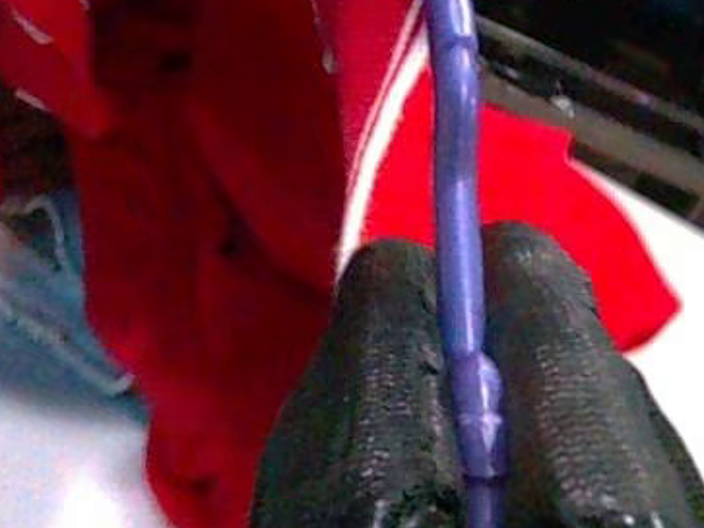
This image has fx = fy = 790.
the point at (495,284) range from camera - 7.9 cm
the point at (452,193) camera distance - 8.4 cm
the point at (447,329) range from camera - 7.4 cm
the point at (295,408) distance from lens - 7.0 cm
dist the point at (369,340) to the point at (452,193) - 2.2 cm
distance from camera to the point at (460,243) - 8.0 cm
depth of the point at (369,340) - 7.0 cm
